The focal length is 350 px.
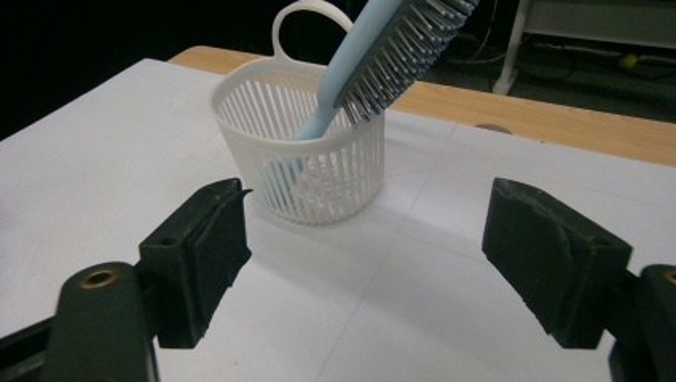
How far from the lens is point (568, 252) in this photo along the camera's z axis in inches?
2.78

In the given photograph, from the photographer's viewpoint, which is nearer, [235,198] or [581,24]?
[235,198]

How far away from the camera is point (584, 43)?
5.416ft

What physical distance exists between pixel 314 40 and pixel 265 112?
1.15m

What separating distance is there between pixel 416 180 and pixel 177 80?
0.39 meters

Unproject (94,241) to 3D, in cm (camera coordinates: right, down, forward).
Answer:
(-21.3, 4.4, 30.2)

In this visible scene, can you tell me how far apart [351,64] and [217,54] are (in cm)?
48.6

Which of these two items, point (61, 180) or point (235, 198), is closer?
point (235, 198)

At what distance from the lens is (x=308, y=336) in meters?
0.22

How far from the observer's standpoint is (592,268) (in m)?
0.07

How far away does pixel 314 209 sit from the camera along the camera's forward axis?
0.865 feet

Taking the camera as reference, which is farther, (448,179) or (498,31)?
(498,31)

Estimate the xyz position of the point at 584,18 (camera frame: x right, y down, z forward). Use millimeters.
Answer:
(883, -618, 1230)

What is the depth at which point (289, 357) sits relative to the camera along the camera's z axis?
0.21 m

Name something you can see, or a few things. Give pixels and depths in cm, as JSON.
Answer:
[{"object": "basket", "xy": [319, 167], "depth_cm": 22.8}]

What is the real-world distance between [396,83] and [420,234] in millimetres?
124

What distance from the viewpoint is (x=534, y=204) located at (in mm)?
82

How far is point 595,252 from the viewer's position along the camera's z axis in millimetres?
65
